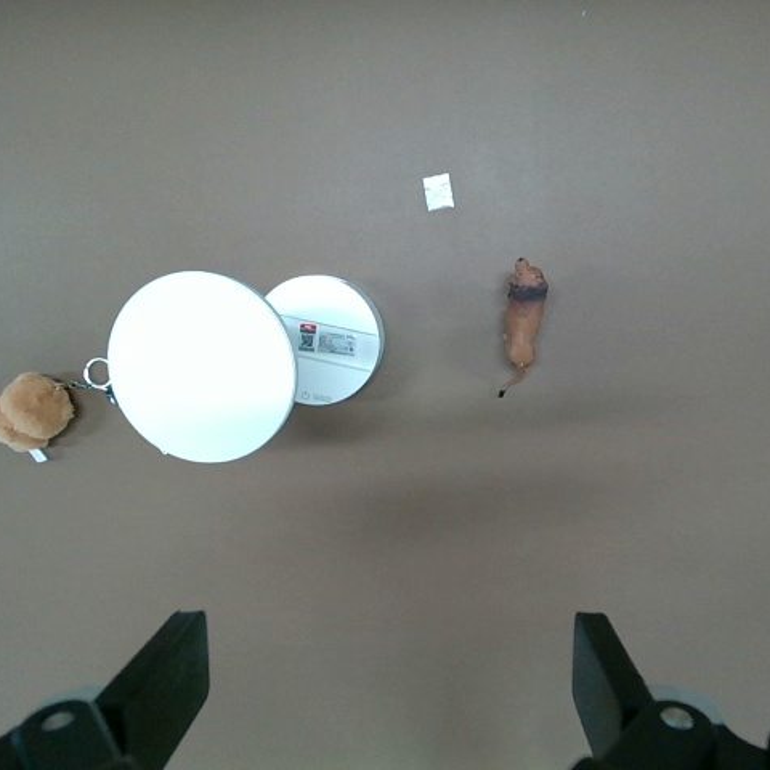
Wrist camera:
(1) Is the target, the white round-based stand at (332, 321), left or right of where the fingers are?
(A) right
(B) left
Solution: B
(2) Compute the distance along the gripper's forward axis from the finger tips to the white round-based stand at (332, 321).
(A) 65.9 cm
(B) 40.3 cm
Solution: B
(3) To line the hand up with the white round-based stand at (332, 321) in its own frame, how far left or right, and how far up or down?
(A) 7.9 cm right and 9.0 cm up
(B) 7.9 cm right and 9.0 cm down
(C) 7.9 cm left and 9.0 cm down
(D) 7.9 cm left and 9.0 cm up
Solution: D
